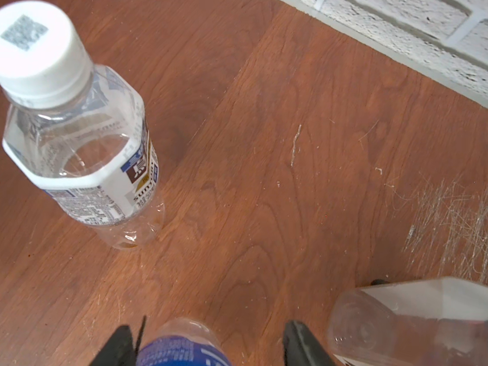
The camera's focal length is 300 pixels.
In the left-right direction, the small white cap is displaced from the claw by six centimetres left.
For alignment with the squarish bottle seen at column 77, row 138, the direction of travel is left.
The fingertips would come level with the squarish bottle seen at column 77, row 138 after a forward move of five centimetres.
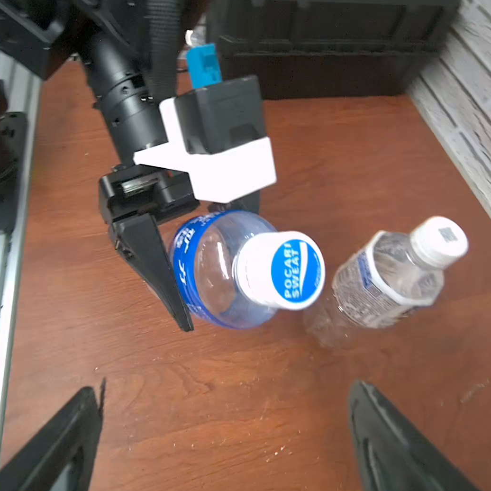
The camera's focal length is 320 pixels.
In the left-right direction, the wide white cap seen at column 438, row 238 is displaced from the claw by fourteen centimetres right.
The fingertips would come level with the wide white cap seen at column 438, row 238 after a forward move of thirteen centimetres.
